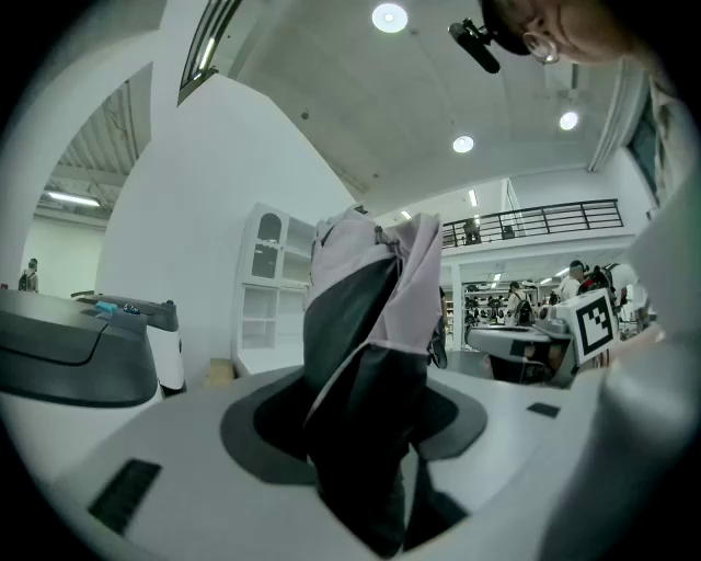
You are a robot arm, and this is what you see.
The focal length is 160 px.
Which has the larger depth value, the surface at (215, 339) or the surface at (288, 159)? The surface at (288, 159)
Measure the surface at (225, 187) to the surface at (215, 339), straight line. Approx. 1.26 meters
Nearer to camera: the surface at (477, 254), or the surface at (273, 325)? The surface at (273, 325)
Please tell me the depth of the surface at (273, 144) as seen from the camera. Approx. 1.42 meters
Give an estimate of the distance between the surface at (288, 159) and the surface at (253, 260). Approx. 1.32 meters
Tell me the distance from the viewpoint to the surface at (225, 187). Approx. 1.11 meters
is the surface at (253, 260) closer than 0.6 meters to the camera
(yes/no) No
